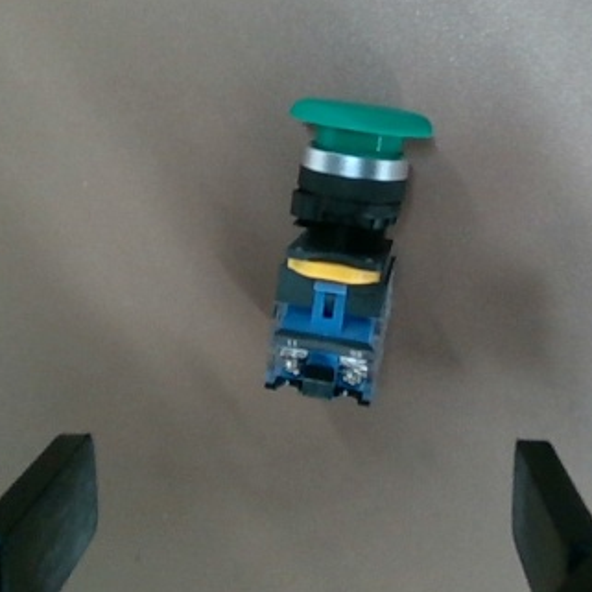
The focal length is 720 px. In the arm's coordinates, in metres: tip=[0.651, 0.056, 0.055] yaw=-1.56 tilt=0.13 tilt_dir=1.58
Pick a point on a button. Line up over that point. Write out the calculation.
Button: at (340, 253)
Going straight down, the gripper lands at: (330, 408)
Gap right in the image ≈ 0.003 m
Gap up in the image ≈ 0.042 m
Image right, in the arm's axes = (cos(yaw), sin(yaw)) = (cos(-1.56), sin(-1.56)) = (0.011, -1.000)
Image up, in the arm's axes = (-sin(yaw), cos(yaw)) = (1.000, 0.011)
Move = gap right · image right + gap up · image up = 0.003 · (0.011, -1.000) + 0.042 · (1.000, 0.011) = (0.042, -0.003) m
Goal = tip + move = (0.651, 0.056) + (0.042, -0.003) = (0.693, 0.053) m
Distance to move = √(0.042² + (-0.003)²) = 0.042 m
Lined up before the move (within 0.02 m)? 0.042 ≥ 0.02, so no
